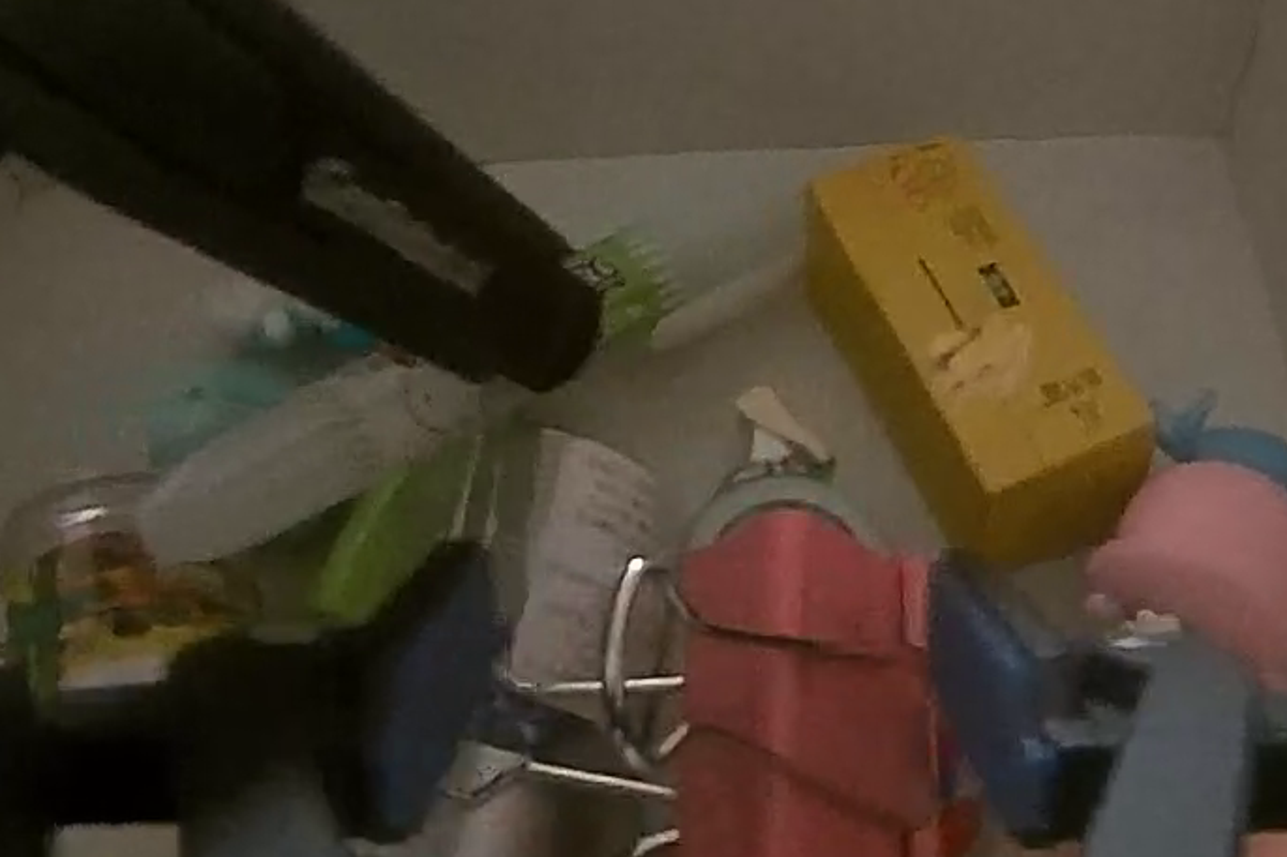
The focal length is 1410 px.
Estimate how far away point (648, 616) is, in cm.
19.3
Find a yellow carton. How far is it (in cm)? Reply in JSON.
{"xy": [1023, 430], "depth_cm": 20.6}
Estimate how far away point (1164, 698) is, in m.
0.085
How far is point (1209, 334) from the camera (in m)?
0.251
